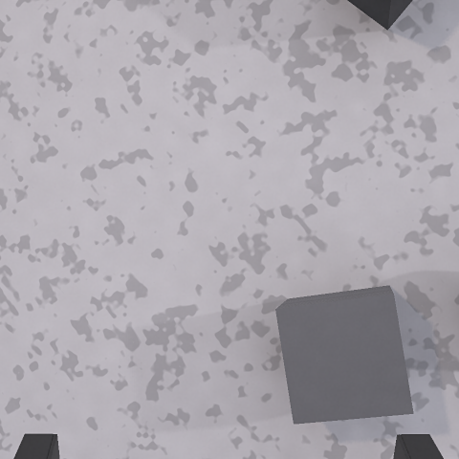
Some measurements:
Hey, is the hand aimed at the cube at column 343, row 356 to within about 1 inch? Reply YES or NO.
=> NO
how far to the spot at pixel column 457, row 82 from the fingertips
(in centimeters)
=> Approx. 17.6 centimeters
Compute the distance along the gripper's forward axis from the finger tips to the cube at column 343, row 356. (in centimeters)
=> Approx. 7.8 centimeters
